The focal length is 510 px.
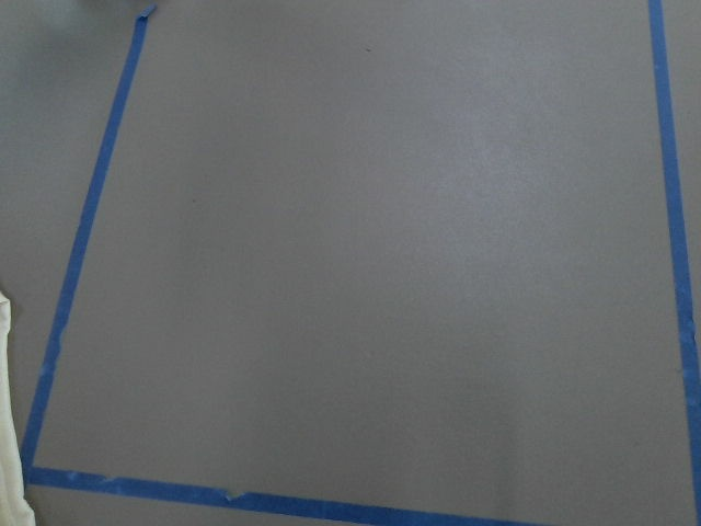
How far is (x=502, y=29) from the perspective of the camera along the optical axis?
1.276 ft

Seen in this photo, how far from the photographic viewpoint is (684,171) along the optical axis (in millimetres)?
342

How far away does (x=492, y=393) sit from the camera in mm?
304

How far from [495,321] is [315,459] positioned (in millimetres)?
138

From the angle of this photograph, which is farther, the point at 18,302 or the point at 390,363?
the point at 18,302

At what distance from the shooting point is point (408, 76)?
0.380 m

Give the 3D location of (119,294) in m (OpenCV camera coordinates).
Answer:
(-0.155, 0.022, 0.337)

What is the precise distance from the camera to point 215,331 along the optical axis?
12.80 inches

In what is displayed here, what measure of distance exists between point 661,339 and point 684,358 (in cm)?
1.7

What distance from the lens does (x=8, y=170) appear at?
0.374m

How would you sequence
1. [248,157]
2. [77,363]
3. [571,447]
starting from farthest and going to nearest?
1. [248,157]
2. [77,363]
3. [571,447]

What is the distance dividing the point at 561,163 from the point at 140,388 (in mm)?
315

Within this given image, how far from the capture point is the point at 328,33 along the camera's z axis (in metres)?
0.397

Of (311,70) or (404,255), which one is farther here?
(311,70)

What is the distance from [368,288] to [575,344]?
132 millimetres

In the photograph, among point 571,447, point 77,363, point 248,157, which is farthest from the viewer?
point 248,157

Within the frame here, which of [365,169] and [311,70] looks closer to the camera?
[365,169]

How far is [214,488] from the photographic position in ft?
0.967

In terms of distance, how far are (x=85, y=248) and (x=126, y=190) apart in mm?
49

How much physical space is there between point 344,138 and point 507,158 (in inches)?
4.56

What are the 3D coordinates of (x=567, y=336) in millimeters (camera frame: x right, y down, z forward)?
(133, 47, 312)

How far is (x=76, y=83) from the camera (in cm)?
39.6

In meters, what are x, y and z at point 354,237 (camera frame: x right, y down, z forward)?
(0.002, -0.016, 0.341)
